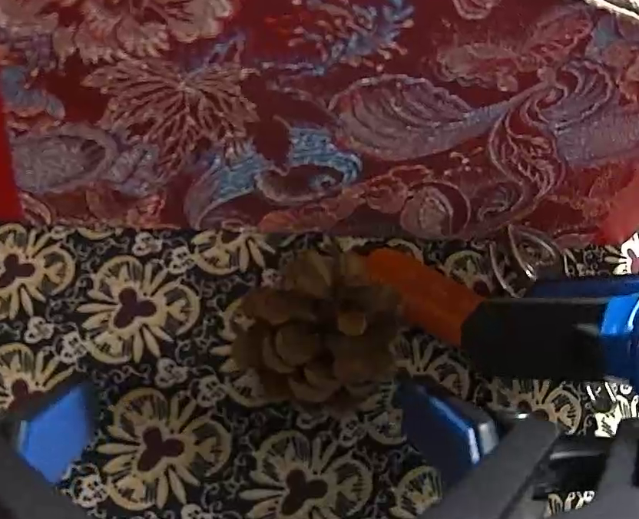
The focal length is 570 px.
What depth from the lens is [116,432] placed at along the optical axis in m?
0.173

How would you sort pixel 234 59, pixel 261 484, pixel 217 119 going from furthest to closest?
pixel 261 484 → pixel 217 119 → pixel 234 59

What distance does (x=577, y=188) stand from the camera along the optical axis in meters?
0.192

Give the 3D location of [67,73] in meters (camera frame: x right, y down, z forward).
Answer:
(-0.063, -0.048, 0.130)

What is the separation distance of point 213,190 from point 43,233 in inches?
2.87

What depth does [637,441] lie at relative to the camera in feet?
0.277

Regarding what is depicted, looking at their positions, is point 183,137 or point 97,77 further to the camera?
point 183,137

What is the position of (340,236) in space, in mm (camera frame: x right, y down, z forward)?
(8, -9, 218)

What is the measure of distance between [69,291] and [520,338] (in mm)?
151

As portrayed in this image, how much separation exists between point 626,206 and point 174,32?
0.181 metres

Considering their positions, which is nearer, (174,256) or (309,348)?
(309,348)

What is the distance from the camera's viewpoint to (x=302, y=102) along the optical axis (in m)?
0.148

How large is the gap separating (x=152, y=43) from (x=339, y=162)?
71 millimetres

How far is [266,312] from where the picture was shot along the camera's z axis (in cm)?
16.8

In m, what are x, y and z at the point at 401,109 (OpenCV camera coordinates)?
(0.023, -0.041, 0.153)

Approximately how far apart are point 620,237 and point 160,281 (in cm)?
19.6

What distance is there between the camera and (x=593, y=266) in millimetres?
234

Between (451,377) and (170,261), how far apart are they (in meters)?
0.110

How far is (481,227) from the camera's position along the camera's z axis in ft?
0.702

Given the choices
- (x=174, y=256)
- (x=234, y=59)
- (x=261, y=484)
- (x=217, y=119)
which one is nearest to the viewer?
(x=234, y=59)

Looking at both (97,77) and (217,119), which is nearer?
(97,77)

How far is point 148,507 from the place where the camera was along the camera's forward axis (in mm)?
164

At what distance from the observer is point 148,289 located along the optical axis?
0.197 metres
